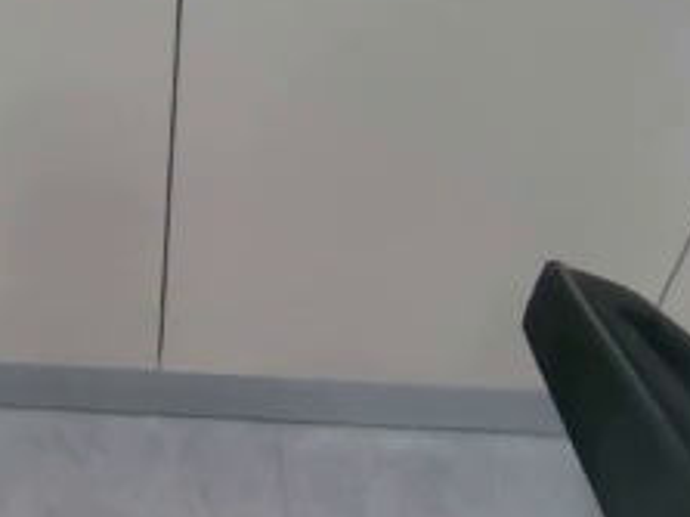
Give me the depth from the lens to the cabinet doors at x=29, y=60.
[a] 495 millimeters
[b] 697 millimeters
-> b
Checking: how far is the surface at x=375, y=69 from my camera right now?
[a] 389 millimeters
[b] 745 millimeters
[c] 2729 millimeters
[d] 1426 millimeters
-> b
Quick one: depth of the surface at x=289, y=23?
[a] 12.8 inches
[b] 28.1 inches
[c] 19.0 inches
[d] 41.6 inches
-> b
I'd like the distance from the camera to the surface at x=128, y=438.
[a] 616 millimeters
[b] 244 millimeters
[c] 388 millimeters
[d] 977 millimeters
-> d
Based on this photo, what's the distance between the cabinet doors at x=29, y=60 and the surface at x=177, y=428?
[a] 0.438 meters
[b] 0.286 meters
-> a
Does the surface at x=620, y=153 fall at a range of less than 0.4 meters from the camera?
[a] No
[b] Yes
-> a
